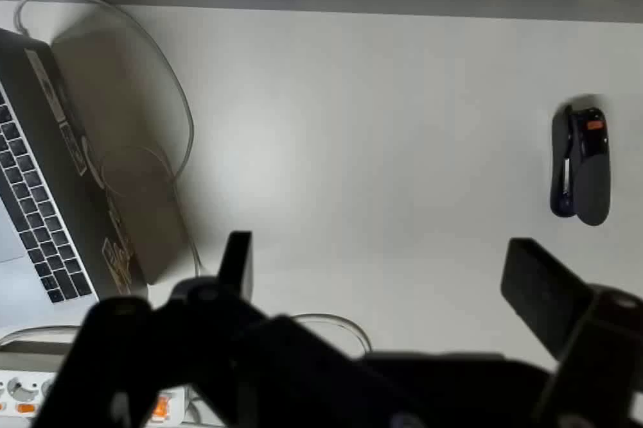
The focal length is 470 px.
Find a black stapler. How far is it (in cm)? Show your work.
Position in the image: (582, 165)
Opposite edges: (579, 218), (582, 106)
Size in pixels = √((582 − 579)² + (218 − 106)²) = 112 px
Real size ≈ 12.1 cm
Depth = focal length × real size ÷ size in pixels = 470 × 12.1 ÷ 112 = 50.8 cm
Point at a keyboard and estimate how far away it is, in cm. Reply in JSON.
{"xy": [20, 191], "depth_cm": 54.4}
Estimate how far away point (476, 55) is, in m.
0.515
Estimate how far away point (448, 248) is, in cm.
58.7
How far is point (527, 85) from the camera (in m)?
0.526
